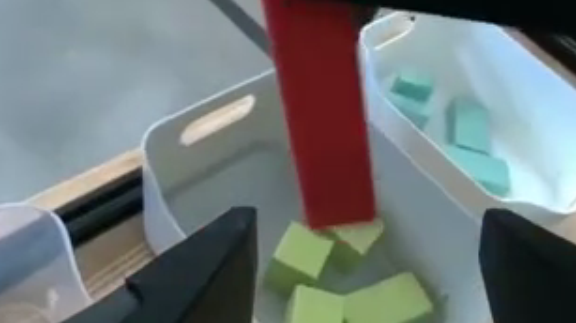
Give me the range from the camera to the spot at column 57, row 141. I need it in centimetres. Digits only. 147.0
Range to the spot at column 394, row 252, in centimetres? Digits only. 41.5
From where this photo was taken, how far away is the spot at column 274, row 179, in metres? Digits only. 0.439
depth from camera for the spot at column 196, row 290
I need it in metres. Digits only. 0.074
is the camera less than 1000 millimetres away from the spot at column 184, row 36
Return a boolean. False
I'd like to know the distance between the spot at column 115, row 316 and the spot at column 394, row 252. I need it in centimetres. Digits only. 36.2
